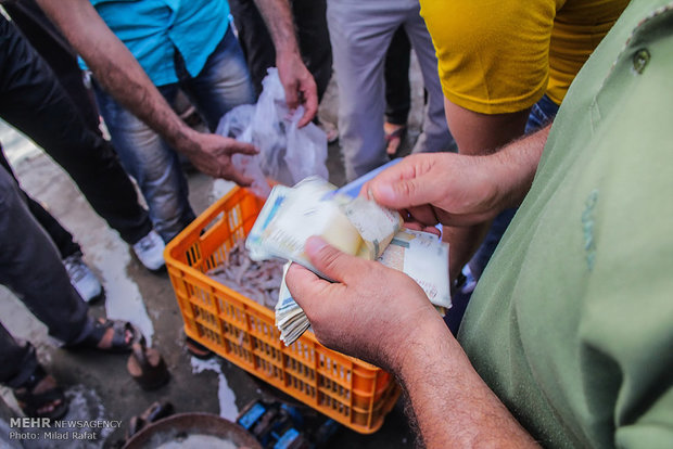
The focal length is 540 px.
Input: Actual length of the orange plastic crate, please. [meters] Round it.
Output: 0.6 m
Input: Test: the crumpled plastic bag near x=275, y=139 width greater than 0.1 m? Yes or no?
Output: yes
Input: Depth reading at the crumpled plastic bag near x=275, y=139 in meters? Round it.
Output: 1.3 m
